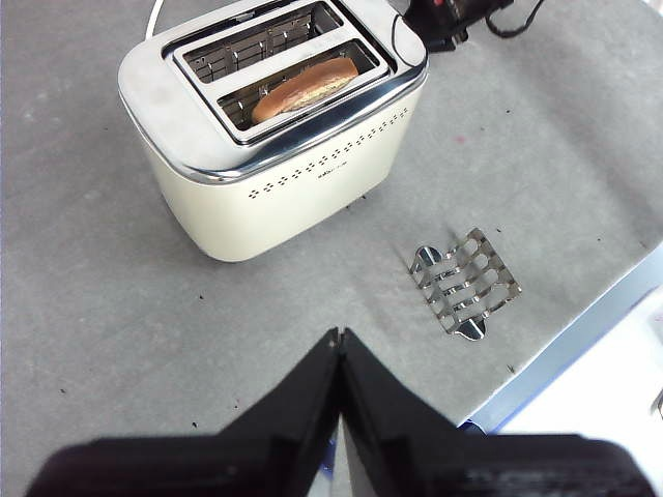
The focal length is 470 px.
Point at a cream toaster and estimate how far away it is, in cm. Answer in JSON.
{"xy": [270, 155], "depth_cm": 35.1}
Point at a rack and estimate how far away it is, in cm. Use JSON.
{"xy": [463, 283], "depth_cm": 52.6}
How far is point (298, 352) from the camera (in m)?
0.475
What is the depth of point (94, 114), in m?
0.558
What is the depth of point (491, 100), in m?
0.643
